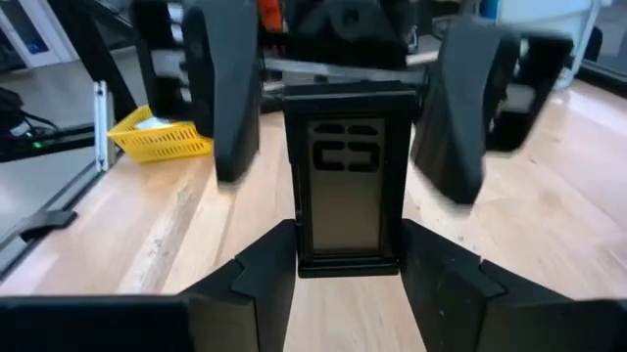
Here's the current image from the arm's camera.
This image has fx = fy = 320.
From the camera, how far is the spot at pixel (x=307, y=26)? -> 13 centimeters
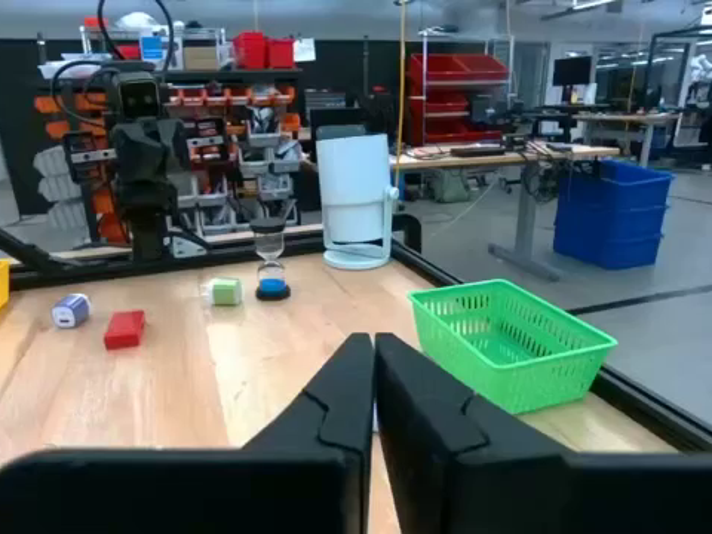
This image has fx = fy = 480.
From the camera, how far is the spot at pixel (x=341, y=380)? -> 8 centimeters
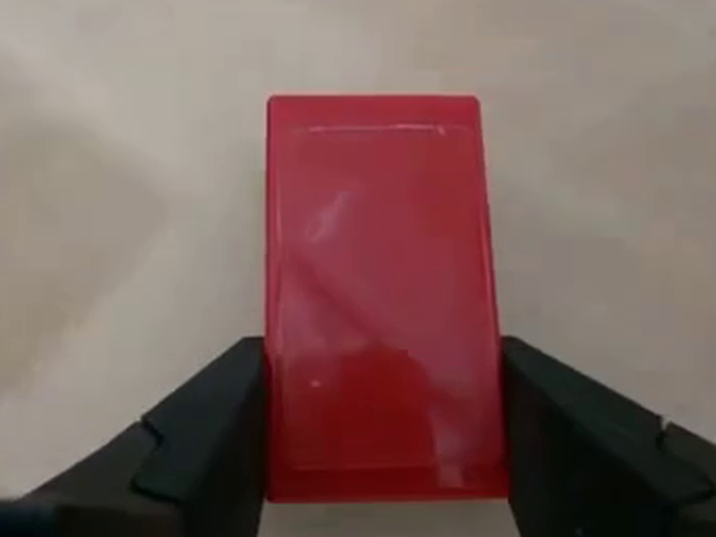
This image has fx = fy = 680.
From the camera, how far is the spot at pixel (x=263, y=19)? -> 13 centimeters
